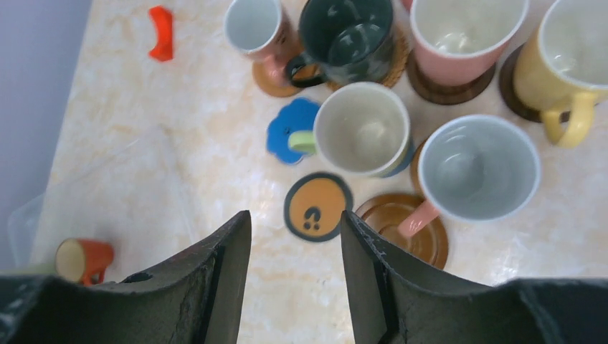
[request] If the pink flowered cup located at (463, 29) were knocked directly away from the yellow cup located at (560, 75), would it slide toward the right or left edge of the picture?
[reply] Left
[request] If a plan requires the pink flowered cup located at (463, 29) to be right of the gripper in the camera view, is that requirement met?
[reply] Yes
